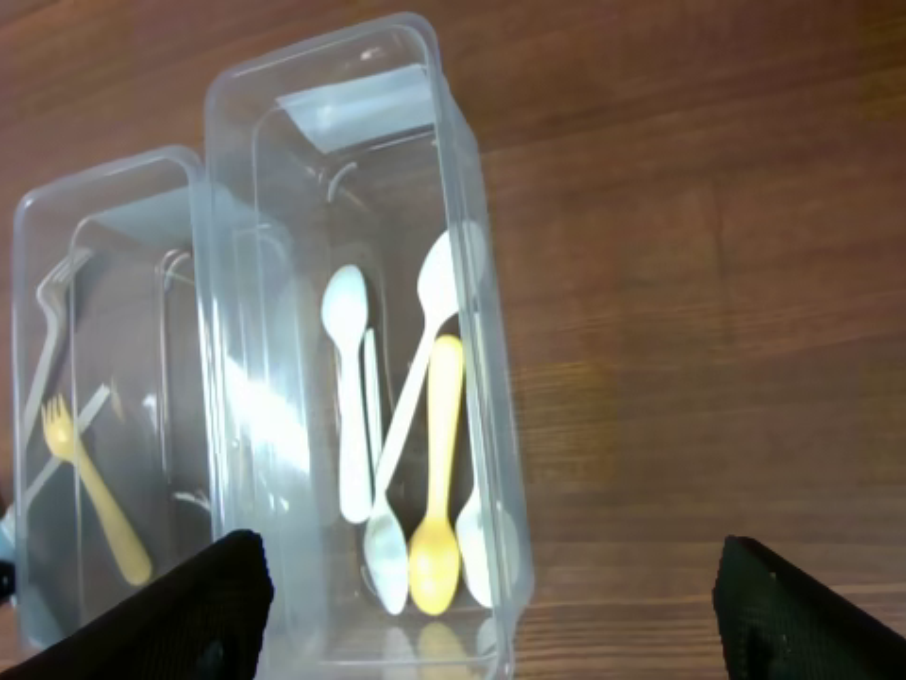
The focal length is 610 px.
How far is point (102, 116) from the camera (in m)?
0.473
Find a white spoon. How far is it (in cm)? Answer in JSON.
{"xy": [342, 308], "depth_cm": 38.5}
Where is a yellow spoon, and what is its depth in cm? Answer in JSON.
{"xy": [435, 546], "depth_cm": 34.6}
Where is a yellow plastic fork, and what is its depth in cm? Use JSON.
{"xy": [67, 446], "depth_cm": 44.1}
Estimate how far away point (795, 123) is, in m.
0.336
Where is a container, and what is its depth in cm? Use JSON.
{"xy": [342, 157], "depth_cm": 40.3}
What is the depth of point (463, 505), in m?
0.352
